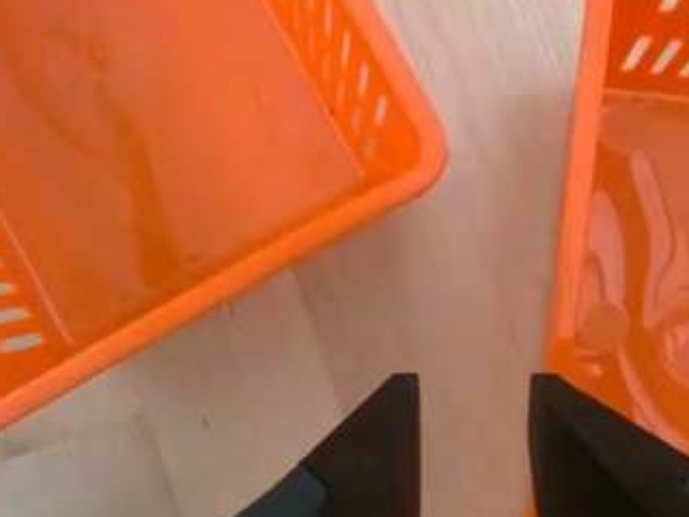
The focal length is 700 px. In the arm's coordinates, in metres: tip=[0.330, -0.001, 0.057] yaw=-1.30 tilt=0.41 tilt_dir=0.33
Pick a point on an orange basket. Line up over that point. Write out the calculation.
Orange basket: at (82, 106)
Spot straight below the gripper: (465, 379)
Error right in the image ≈ -0.095 m
Error up in the image ≈ 0.067 m
Image right, in the arm's axes = (cos(yaw), sin(yaw)) = (cos(-1.30), sin(-1.30)) = (0.267, -0.964)
Image up, in the arm's axes = (-sin(yaw), cos(yaw)) = (0.964, 0.267)
Move = error right · image right + error up · image up = -0.095 · (0.267, -0.964) + 0.067 · (0.964, 0.267) = (0.039, 0.109) m
Goal = tip + move = (0.330, -0.001) + (0.039, 0.109) = (0.369, 0.108) m
Length of the move = √(0.039² + 0.109²) = 0.116 m
Lined up to begin with (within 0.02 m)? 0.116 ≥ 0.02, so no
